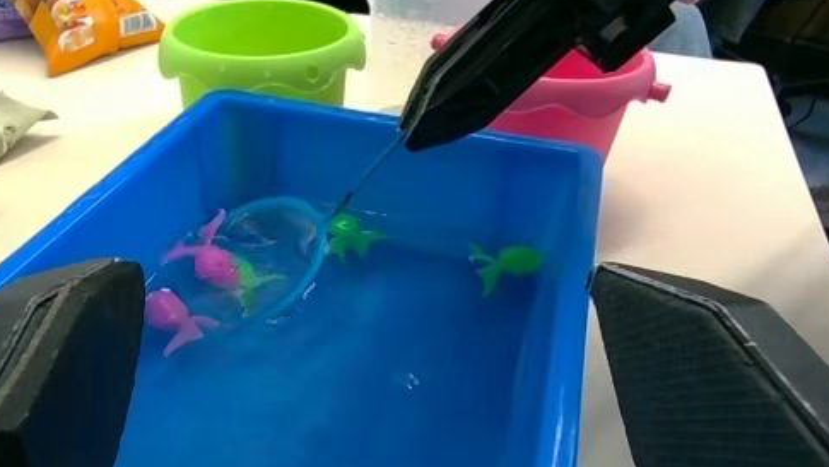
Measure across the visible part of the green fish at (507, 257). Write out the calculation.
Physical size ≈ 2.7 cm
Opposite edges: (478, 271), (531, 248)
Size in the image = √((531 - 478)² + (271 - 248)²) = 58 px
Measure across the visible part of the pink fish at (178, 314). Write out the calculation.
Physical size ≈ 2.4 cm
Opposite edges: (165, 290), (192, 339)
Size in the image = √((192 - 165)² + (339 - 290)²) = 56 px
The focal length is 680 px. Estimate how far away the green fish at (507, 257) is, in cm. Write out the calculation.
Depth = focal length × physical size / size in the image = 680 × 2.7 / 58 = 31.7 cm
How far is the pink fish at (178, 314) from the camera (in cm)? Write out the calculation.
Depth = focal length × physical size / size in the image = 680 × 2.4 / 56 = 29.1 cm
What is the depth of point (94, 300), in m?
0.074
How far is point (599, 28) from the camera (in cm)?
22.4
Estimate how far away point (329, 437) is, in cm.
25.4
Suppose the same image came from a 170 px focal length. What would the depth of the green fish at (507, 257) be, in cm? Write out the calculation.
Depth = focal length × physical size / size in the image = 170 × 2.7 / 58 = 7.9 cm
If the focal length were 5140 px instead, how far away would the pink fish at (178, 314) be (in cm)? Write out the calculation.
Depth = focal length × physical size / size in the image = 5140 × 2.4 / 56 = 220.3 cm
